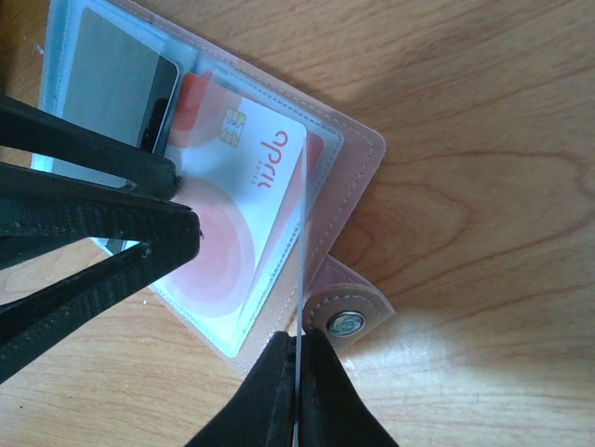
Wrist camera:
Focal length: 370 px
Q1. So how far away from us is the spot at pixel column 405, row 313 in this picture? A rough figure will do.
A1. Approximately 4in.

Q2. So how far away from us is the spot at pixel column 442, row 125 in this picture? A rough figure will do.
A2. Approximately 4in.

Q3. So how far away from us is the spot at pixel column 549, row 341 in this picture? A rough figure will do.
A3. Approximately 4in.

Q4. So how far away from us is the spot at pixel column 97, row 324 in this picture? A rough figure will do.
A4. Approximately 8in.

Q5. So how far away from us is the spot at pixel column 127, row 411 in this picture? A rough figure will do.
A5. Approximately 8in.

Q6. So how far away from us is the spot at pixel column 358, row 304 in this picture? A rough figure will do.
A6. Approximately 4in.

